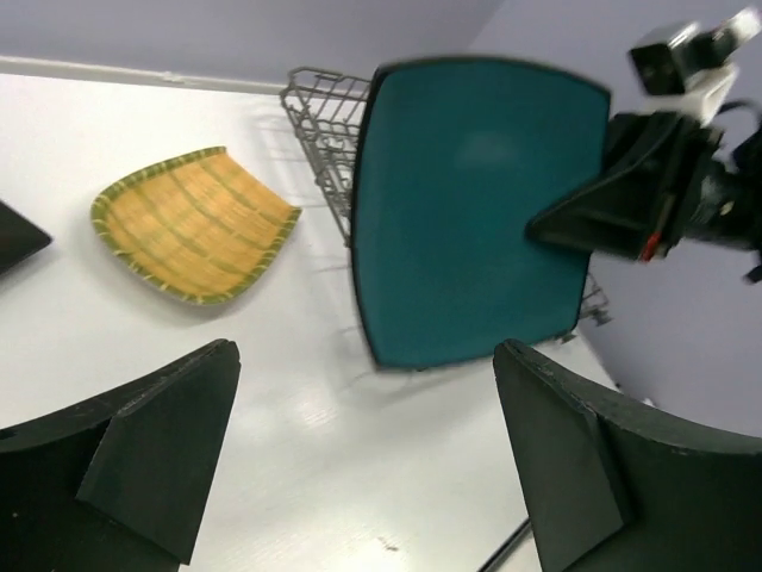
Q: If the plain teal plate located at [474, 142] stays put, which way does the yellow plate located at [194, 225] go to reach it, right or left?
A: right
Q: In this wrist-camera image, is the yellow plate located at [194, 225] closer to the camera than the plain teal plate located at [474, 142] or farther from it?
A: farther
